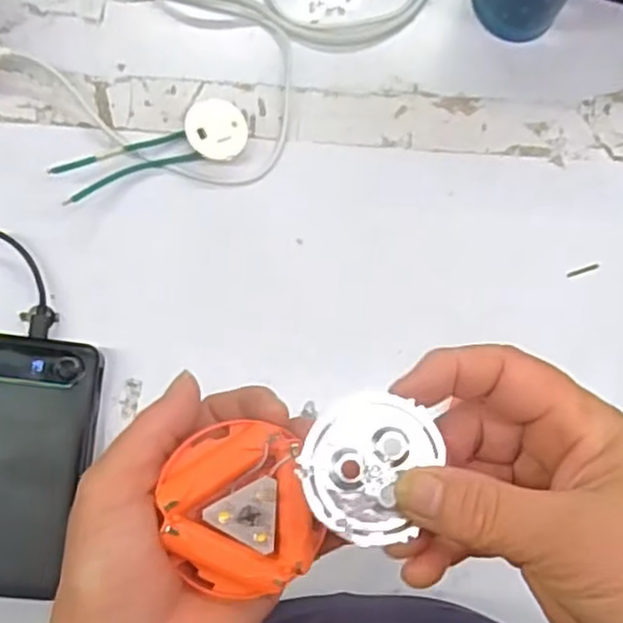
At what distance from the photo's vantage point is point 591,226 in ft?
1.714

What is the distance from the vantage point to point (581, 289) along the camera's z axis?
50.9 cm

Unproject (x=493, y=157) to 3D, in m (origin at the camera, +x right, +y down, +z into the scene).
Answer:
(0.133, -0.108, 0.528)

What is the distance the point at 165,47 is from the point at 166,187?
0.098 metres

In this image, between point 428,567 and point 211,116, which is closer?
point 428,567

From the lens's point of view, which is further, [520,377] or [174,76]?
[174,76]

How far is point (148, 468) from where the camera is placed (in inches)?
9.81

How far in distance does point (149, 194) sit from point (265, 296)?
4.00 inches

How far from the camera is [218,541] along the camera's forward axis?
0.248 metres

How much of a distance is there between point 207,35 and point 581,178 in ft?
0.929

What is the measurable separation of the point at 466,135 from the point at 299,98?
0.122 metres

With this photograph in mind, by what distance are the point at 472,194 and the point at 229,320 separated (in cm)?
19.6

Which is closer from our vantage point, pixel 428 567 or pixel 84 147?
pixel 428 567

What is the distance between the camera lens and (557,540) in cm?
19.8

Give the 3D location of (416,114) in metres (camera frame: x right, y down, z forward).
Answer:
(0.076, -0.135, 0.527)

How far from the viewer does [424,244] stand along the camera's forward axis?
50.7cm

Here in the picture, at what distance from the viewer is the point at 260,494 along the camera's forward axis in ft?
0.833

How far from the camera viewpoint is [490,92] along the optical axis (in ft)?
1.770

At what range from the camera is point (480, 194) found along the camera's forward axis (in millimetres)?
520

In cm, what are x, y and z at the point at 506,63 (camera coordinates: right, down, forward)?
(14.5, -17.7, 54.7)

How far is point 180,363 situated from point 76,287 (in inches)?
3.25
